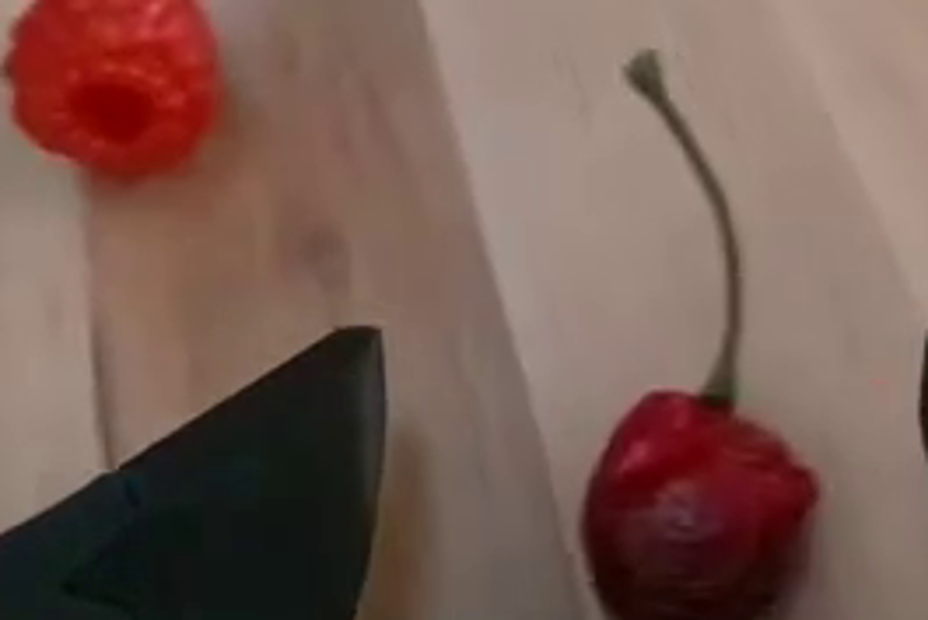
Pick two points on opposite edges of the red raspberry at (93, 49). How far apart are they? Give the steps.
Real span ≈ 2.3 cm
Edge pixels: (28, 5), (208, 126)
Span in the image = sqrt((208 - 28)^2 + (126 - 5)^2) = 217 px
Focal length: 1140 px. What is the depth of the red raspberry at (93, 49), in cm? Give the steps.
Depth = focal length * real span / span in the image = 1140 * 2.3 / 217 = 12.1 cm
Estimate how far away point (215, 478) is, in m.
0.07
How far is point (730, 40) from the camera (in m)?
0.14
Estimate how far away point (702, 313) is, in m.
0.12
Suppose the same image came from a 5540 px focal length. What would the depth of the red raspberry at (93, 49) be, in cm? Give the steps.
Depth = focal length * real span / span in the image = 5540 * 2.3 / 217 = 58.7 cm
